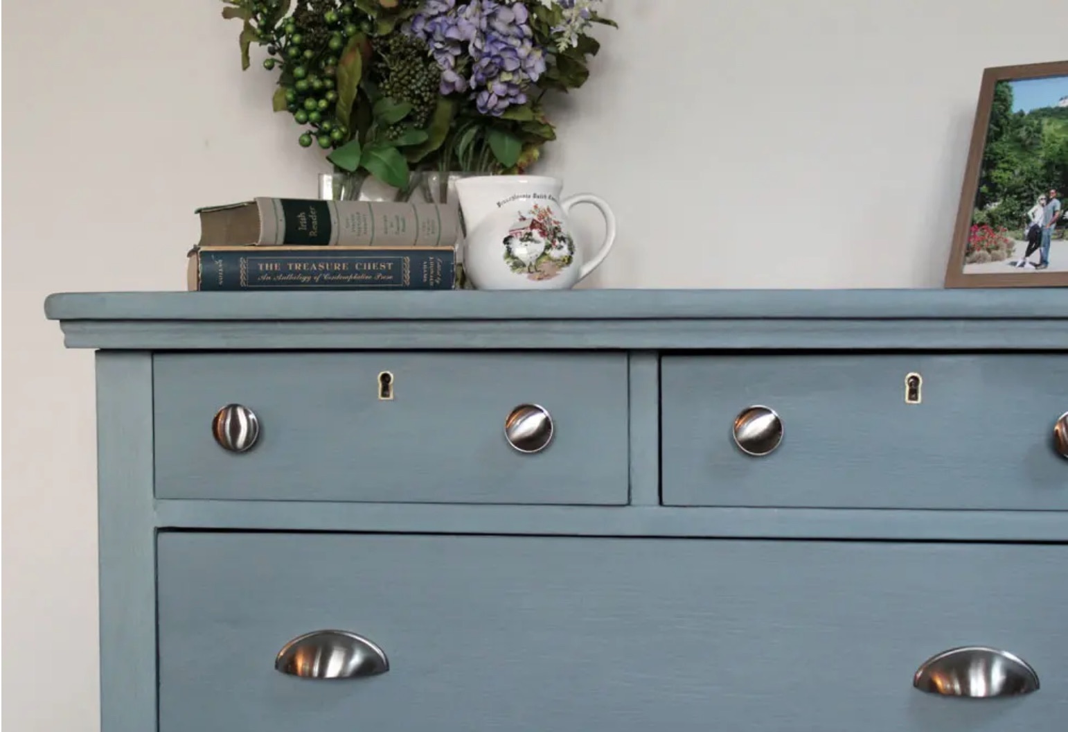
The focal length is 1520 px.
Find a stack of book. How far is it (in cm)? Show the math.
Location: (326, 245)
Edges: (193, 247), (456, 245)
Span in pixels = √((456 − 193)² + (247 − 245)²) = 263 px
Real span ≈ 21.6 cm
Distance from the camera = focal length × real span ÷ span in pixels = 1520 × 21.6 ÷ 263 = 124.8 cm
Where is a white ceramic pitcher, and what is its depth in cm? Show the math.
Location: (524, 233)
Edges: (463, 216), (607, 256)
Span in pixels = √((607 − 463)² + (256 − 216)²) = 149 px
Real span ≈ 12.8 cm
Distance from the camera = focal length × real span ÷ span in pixels = 1520 × 12.8 ÷ 149 = 130.6 cm
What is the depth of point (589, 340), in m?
1.165
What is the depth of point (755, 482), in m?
1.178
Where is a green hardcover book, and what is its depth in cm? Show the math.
Location: (321, 268)
Edges: (190, 268), (455, 266)
Span in pixels = √((455 − 190)² + (268 − 266)²) = 265 px
Real span ≈ 21.5 cm
Distance from the camera = focal length × real span ÷ span in pixels = 1520 × 21.5 ÷ 265 = 123.3 cm
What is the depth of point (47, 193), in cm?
170.6
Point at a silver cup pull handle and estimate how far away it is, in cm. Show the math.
Location: (975, 673)
Edges: (915, 673), (1037, 676)
Span in pixels = √((1037 − 915)² + (676 − 673)²) = 122 px
Real span ≈ 9.3 cm
Distance from the camera = focal length × real span ÷ span in pixels = 1520 × 9.3 ÷ 122 = 115.9 cm
